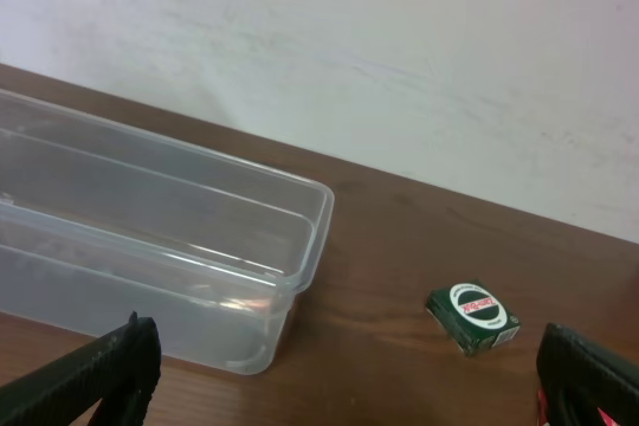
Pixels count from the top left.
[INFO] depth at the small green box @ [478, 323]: 335 millimetres
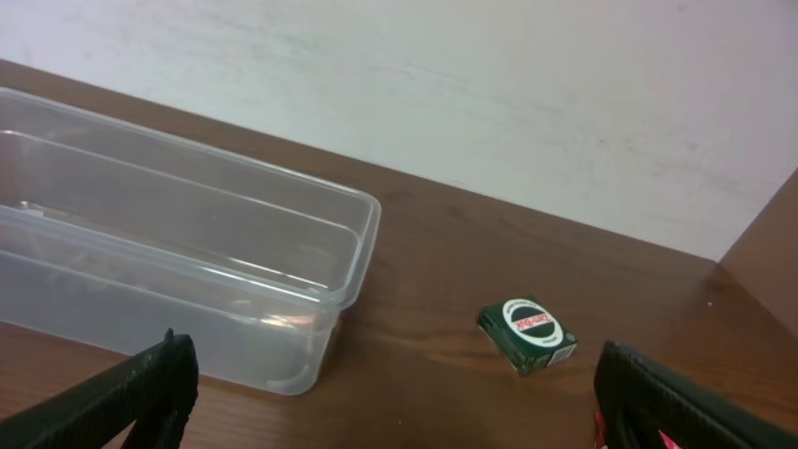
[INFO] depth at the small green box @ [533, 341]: 336 millimetres
